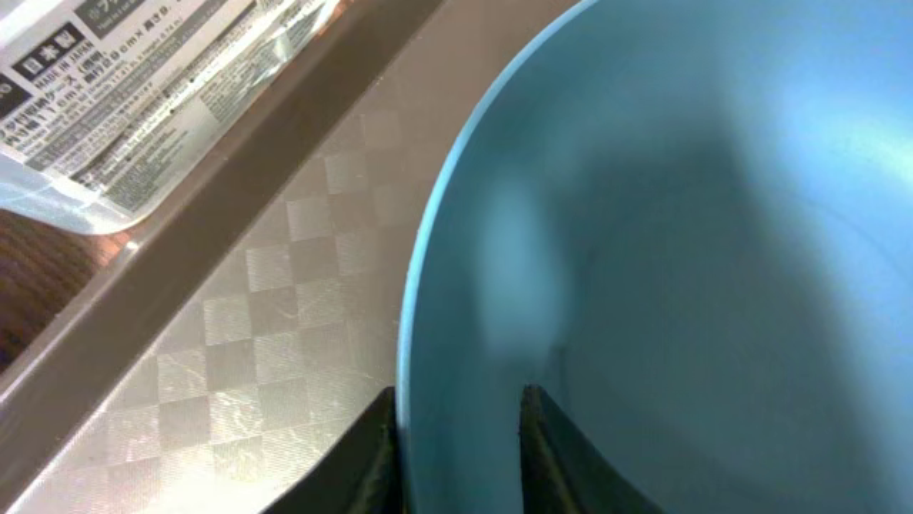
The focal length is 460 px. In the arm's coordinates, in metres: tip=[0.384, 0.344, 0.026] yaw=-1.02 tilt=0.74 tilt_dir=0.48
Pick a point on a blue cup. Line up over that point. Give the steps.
Blue cup: pixel (661, 270)
Where the gripper would land: (451, 424)
Error right in the image: about 0.058 m
Error up in the image: about 0.039 m
Image right, in the arm's axes = (cos(yaw), sin(yaw)) = (cos(-1.02), sin(-1.02)) = (0.523, -0.852)
Image up, in the arm's axes = (-sin(yaw), cos(yaw)) = (0.852, 0.523)
Move = error right * image right + error up * image up = 0.058 * (0.523, -0.852) + 0.039 * (0.852, 0.523) = (0.064, -0.029) m
Target = tip + move = (0.384, 0.344) + (0.064, -0.029) = (0.448, 0.315) m
Length of the move = sqrt(0.064^2 + (-0.029)^2) = 0.070 m
Lined up before moving (within 0.02 m)? 0.070 >= 0.02, so no
